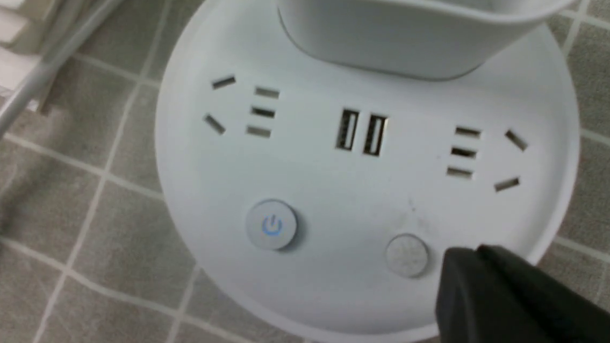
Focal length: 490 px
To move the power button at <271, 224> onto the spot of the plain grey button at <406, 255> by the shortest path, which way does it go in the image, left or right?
right

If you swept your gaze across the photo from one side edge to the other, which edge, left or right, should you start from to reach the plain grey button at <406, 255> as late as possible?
left

